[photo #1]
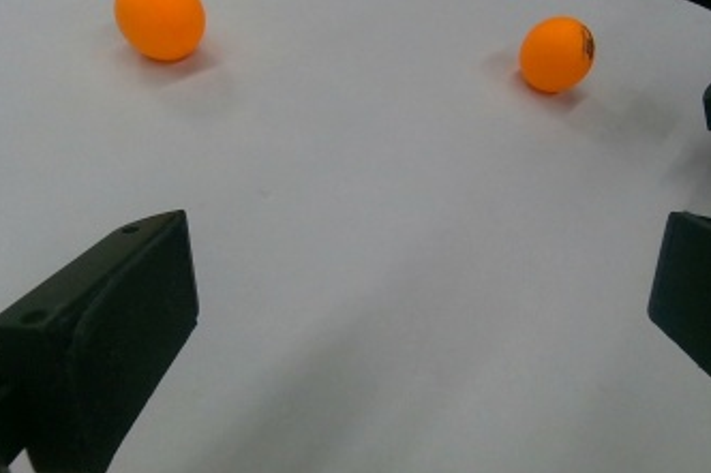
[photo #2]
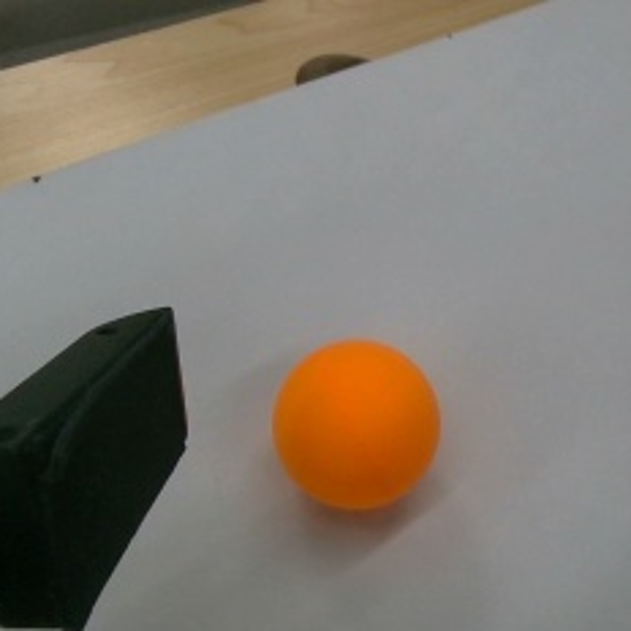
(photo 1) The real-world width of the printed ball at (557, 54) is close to 0.039 m.
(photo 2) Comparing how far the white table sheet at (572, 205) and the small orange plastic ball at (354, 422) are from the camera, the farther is the white table sheet.
